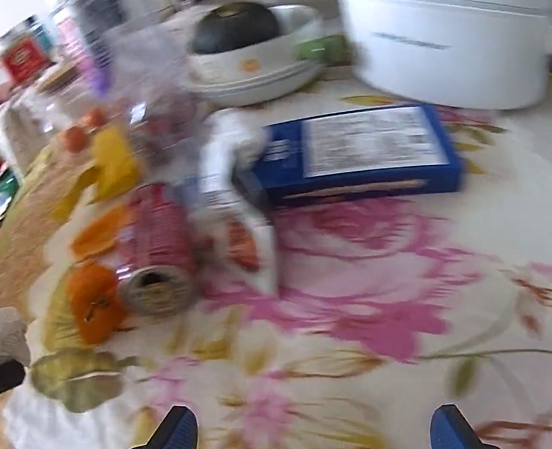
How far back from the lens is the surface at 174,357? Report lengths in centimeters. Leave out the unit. 21
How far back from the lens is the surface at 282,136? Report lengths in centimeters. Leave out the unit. 28
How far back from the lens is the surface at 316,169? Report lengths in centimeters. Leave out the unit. 25
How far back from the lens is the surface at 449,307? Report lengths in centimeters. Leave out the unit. 18
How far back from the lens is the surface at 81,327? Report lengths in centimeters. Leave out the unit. 22
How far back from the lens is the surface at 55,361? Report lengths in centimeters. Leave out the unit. 23
